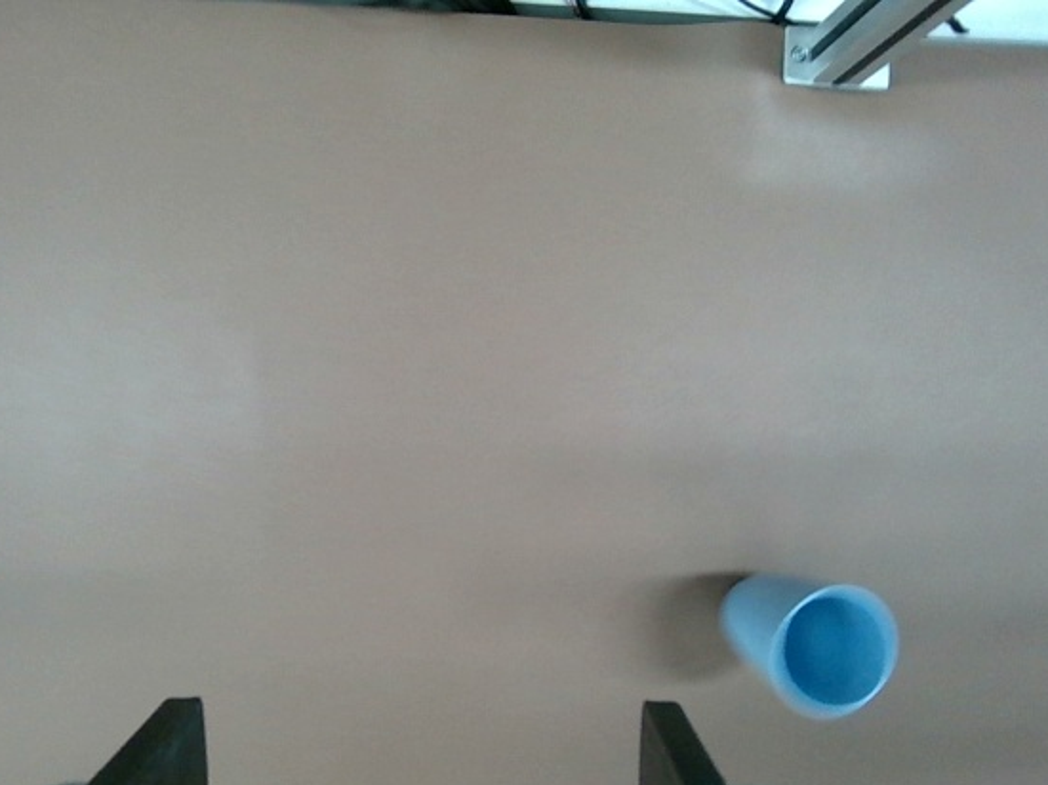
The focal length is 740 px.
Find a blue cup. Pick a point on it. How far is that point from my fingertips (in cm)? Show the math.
Where the fingertips would meet: pixel (422, 744), depth ≈ 16.4 cm
Blue cup: pixel (820, 639), depth ≈ 50.6 cm
Ahead = object depth - fingertip depth = 50.6 - 16.4 = 34.2 cm
Right of the fingertips ≈ 25.2 cm
Down from the fingertips ≈ 5.8 cm
Straight-line distance = √(ahead² + right² + down²) = √(34.2² + 25.2² + 5.8²) = 42.9 cm
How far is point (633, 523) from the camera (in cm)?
53.7
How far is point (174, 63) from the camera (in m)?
0.494
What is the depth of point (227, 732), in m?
0.521
